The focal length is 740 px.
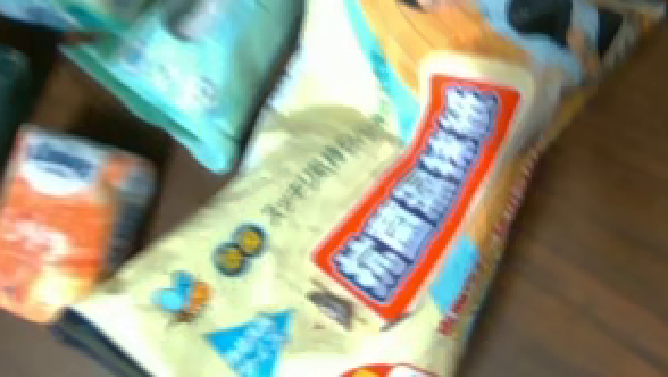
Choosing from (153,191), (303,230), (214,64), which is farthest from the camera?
(153,191)

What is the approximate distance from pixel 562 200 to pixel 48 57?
23.4cm

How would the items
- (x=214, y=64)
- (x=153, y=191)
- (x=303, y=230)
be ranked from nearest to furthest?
(x=303, y=230) → (x=214, y=64) → (x=153, y=191)

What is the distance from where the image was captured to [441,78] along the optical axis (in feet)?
0.847

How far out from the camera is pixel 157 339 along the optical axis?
245 mm

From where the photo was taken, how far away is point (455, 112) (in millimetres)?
253

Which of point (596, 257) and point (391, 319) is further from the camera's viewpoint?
point (596, 257)

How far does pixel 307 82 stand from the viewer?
0.294m

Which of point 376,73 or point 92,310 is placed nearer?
point 92,310

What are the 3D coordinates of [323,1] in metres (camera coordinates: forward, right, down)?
(0.270, -0.004, -0.070)

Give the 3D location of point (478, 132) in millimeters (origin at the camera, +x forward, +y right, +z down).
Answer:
(241, 47, -18)

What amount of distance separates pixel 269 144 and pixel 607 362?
0.144 m

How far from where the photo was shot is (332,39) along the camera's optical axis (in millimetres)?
276

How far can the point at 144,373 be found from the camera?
0.249 metres

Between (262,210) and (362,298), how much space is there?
0.047 metres

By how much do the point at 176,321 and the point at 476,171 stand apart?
0.110m

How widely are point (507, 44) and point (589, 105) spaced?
0.062 metres

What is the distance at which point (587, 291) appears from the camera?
0.903 feet

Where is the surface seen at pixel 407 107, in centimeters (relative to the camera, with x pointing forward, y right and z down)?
(27.2, 2.7, -3.0)

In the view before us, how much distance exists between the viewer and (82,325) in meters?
0.247

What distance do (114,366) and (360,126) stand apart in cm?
12.0

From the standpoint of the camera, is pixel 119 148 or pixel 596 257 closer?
pixel 596 257

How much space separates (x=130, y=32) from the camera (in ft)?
0.954
